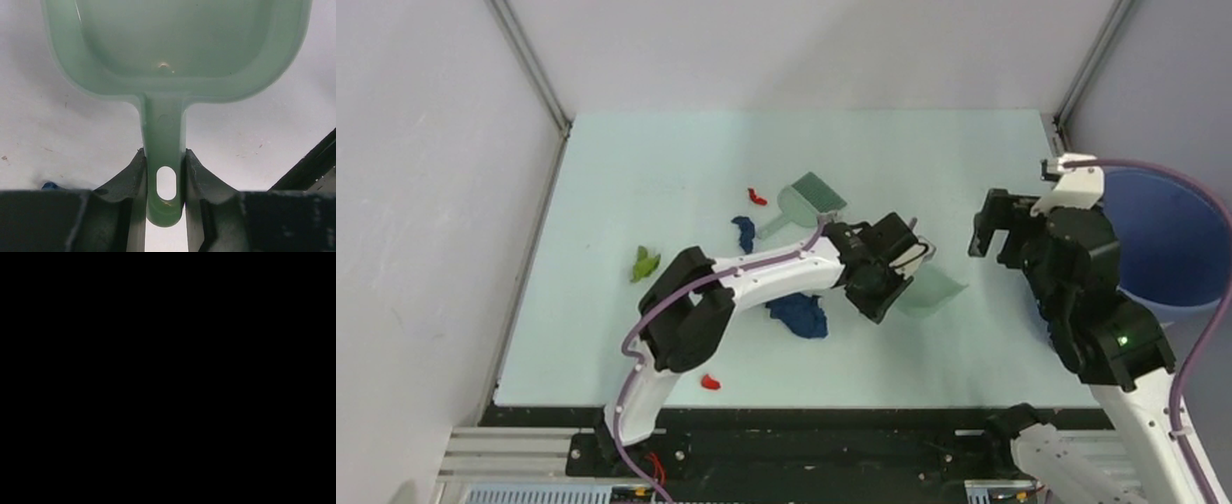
The empty pan located at x=173, y=47, left or right of the fingertips, and how much (cm)?
0.5 cm to the right
How much more must the gripper move forward for its fingers to be level with the empty pan located at x=173, y=47 (cm)?
approximately 5.9 cm
